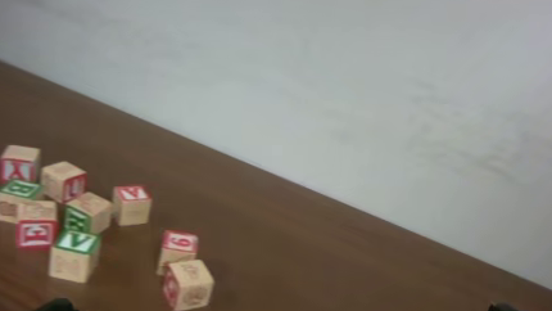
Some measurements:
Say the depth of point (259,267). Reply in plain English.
From where the picture was taken, point (259,267) is about 44 cm away.
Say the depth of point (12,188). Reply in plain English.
From where the picture was taken, point (12,188) is about 39 cm away.
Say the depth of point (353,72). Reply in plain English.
From where the picture was taken, point (353,72) is about 60 cm away.
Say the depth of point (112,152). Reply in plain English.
From where the picture was taken, point (112,152) is about 58 cm away.
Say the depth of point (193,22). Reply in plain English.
From where the picture was taken, point (193,22) is about 65 cm away.
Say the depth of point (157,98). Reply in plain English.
From where the picture was taken, point (157,98) is about 70 cm away.
